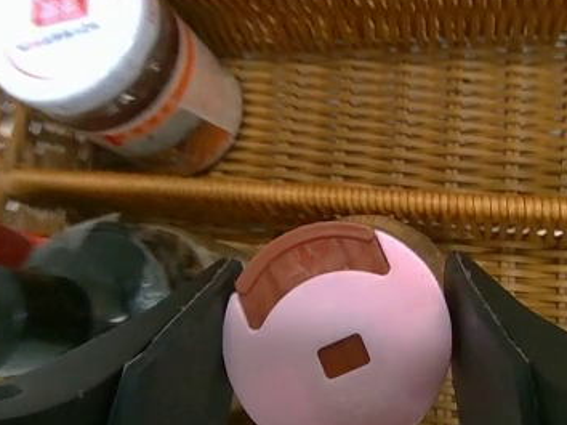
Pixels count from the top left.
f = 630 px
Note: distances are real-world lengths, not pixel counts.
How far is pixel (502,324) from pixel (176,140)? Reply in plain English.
roughly 19.2 centimeters
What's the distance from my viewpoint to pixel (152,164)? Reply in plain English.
Looks like 27.9 centimeters.
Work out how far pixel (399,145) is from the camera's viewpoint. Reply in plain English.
I'd estimate 27.3 centimeters.
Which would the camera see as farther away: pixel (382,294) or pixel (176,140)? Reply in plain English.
Pixel (176,140), I'd say.
